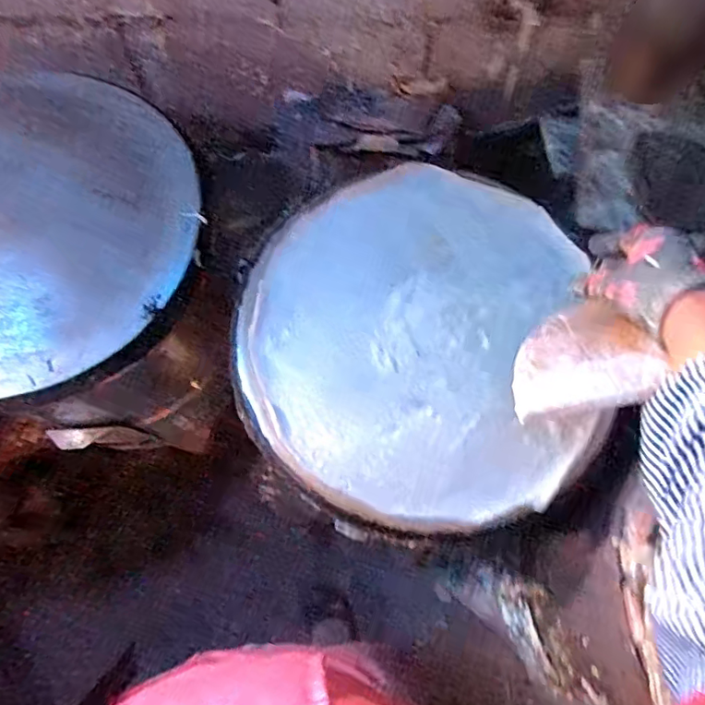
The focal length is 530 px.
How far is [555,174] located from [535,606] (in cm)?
54.6

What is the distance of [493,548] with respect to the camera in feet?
2.732

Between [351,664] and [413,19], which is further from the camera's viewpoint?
[413,19]

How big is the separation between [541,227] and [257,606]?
2.760 feet

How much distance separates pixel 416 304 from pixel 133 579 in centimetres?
79.1

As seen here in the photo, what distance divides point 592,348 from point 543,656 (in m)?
0.467

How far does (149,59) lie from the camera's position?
0.718 m

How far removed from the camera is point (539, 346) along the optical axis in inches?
16.63

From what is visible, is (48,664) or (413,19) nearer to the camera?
(413,19)

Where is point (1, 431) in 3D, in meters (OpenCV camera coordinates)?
(-0.537, 0.121, 0.817)

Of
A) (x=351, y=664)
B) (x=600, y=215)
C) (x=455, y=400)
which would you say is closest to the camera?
(x=455, y=400)

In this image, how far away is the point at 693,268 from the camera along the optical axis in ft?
1.280

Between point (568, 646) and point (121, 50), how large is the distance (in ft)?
3.027

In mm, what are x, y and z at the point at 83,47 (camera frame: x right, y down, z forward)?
(-347, -393, 689)

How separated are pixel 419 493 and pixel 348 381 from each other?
0.391ft

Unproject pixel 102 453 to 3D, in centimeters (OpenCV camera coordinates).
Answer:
(-44.4, 18.0, 94.9)

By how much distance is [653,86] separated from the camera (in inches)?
26.04

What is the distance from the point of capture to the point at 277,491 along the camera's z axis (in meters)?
1.022

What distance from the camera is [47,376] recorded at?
1.630 feet

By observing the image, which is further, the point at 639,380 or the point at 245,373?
the point at 245,373

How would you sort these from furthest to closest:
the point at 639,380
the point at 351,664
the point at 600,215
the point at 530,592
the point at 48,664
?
1. the point at 48,664
2. the point at 530,592
3. the point at 600,215
4. the point at 351,664
5. the point at 639,380

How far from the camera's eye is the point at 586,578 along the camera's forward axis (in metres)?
0.553

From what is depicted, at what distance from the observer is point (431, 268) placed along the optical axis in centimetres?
54.1
